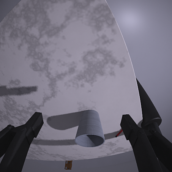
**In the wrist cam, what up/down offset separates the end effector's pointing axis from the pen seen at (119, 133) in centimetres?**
down: 22.5 centimetres

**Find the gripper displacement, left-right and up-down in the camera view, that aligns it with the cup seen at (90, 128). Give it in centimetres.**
right: 1.9 centimetres, down: 10.5 centimetres

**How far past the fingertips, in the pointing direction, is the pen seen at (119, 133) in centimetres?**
~20.9 centimetres

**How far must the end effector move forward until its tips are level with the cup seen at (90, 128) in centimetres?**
~11.0 centimetres

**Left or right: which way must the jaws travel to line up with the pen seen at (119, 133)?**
right

